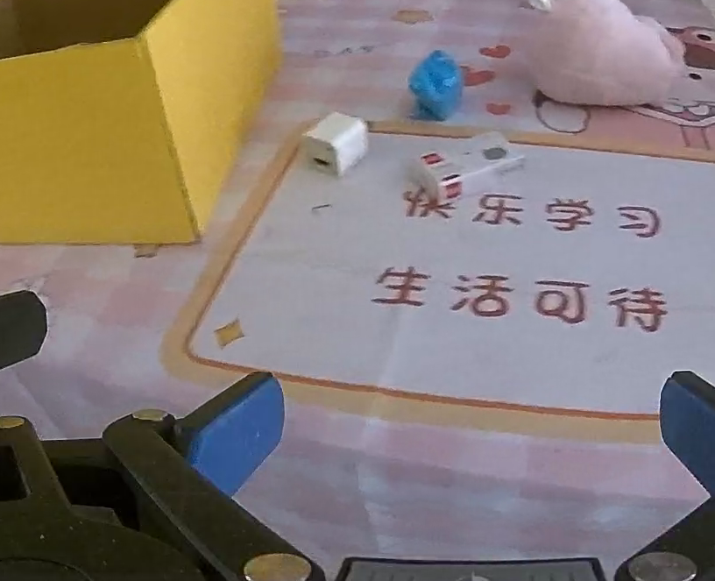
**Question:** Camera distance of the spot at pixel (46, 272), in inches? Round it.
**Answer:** As far as I can tell, the spot at pixel (46, 272) is 13 in from the camera.

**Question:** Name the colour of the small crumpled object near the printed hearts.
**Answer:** Bright blue

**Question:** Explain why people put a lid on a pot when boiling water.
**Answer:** A lid traps heat and steam, so the water boils sooner and less energy is wasted.

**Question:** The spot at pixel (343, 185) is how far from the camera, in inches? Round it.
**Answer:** The range from the camera to the spot at pixel (343, 185) is 14 in.

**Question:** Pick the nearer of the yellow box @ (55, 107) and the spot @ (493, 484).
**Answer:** In this photo, of the yellow box @ (55, 107) and the spot @ (493, 484), the one closer to the camera is the spot @ (493, 484).

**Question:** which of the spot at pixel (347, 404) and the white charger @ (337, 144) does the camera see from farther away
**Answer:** In this photo, of the spot at pixel (347, 404) and the white charger @ (337, 144), the more distant one is the white charger @ (337, 144).

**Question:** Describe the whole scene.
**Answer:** A robot gripper with blue pads is held over a surface covered by a pink patterned cloth with Chinese writing. An open box stands at the left, and a few small items lie near the top of the cloth's pale panel. A fluffy pink object sits at the upper right.

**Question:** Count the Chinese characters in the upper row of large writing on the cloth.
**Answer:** Four

